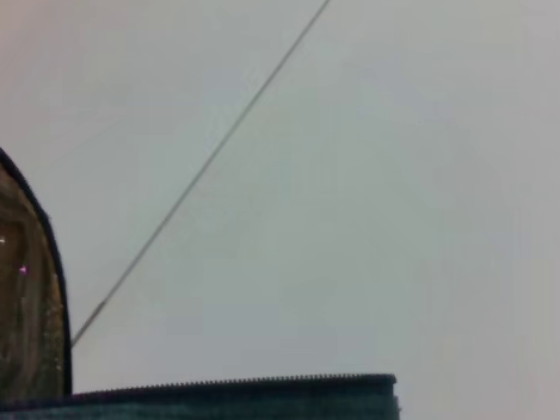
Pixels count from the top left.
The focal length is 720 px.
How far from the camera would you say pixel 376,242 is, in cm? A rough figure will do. 40 cm
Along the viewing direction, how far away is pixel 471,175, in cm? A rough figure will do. 39 cm
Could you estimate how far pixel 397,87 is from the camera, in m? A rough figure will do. 0.43 m
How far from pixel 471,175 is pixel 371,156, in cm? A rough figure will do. 6 cm
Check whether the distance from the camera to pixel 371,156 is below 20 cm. No
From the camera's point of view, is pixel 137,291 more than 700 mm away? No
